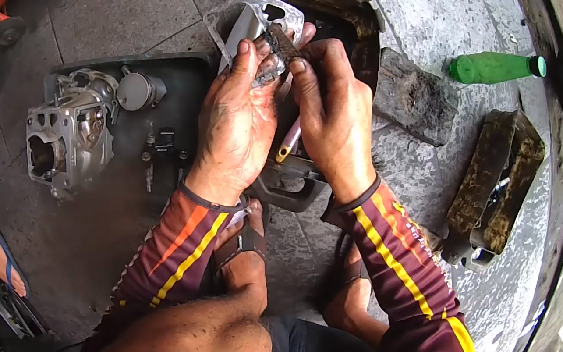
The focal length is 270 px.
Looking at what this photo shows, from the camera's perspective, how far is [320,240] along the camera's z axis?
49.8cm

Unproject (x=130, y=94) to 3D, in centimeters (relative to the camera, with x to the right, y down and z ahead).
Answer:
(-22.3, -12.2, 34.5)

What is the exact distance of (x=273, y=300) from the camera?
0.532 m

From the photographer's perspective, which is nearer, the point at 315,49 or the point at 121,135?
the point at 315,49

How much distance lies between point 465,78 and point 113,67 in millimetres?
642

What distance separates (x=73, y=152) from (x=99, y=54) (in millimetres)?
215

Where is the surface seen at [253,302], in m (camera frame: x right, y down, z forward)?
(-0.036, 0.183, 0.360)

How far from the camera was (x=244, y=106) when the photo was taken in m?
0.203

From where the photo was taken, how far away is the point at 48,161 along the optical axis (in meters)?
0.329

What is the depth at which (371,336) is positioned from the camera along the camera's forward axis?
0.371 meters

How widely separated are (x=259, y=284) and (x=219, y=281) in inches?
3.77

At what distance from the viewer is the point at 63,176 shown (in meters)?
0.302

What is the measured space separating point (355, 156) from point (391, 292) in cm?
16.3

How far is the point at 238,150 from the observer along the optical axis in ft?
0.689

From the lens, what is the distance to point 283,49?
21.5cm

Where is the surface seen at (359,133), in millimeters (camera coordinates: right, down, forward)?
(66, -34, 219)

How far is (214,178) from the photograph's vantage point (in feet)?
0.715

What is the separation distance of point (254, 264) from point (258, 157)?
9.94 inches

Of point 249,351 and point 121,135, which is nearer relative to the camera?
point 249,351

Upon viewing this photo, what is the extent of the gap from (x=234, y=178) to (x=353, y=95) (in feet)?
0.395

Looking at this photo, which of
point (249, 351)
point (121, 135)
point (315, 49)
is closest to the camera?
point (249, 351)

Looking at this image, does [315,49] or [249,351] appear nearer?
[249,351]

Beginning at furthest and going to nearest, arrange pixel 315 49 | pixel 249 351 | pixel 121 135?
1. pixel 121 135
2. pixel 315 49
3. pixel 249 351
